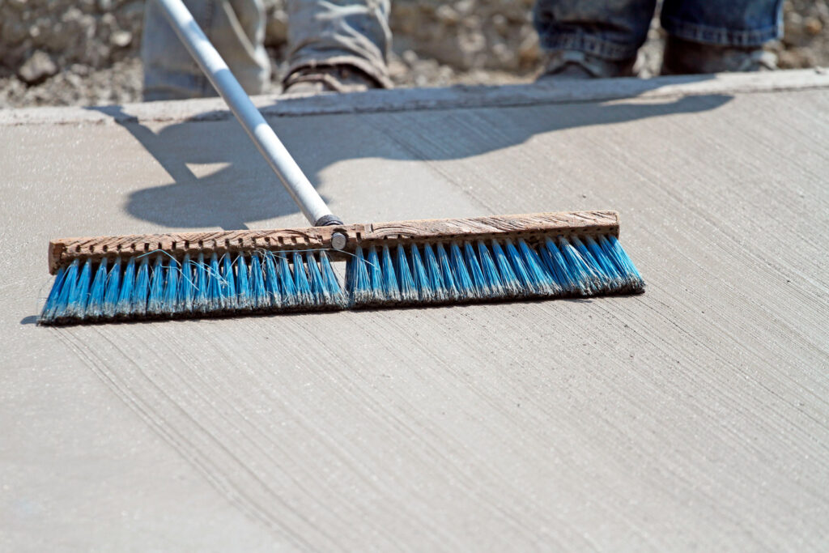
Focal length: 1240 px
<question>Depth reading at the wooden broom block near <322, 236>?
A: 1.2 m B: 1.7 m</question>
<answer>B: 1.7 m</answer>
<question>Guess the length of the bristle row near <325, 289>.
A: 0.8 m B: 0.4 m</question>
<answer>A: 0.8 m</answer>
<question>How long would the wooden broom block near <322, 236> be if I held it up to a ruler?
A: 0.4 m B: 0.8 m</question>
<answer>B: 0.8 m</answer>
